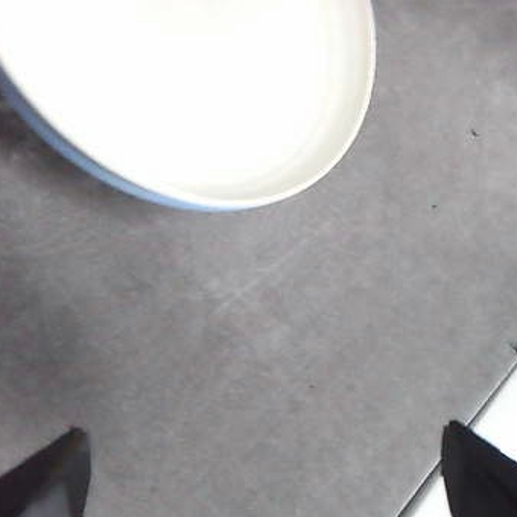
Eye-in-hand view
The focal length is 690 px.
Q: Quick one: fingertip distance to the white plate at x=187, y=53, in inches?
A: The straight-line distance between the gripper tips and the white plate at x=187, y=53 is 11 in.
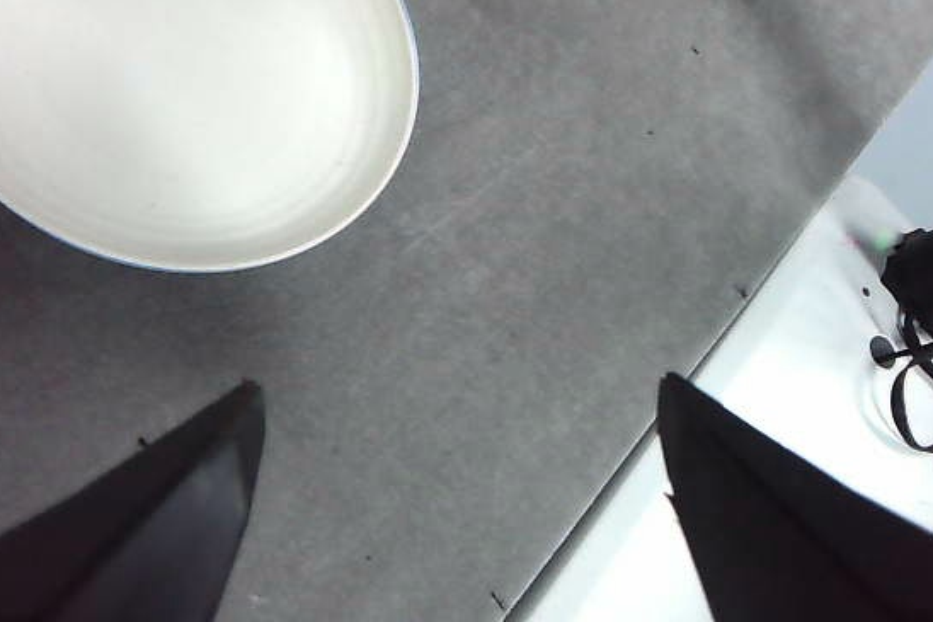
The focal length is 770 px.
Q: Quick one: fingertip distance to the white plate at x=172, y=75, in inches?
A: The straight-line distance between the gripper tips and the white plate at x=172, y=75 is 10 in.
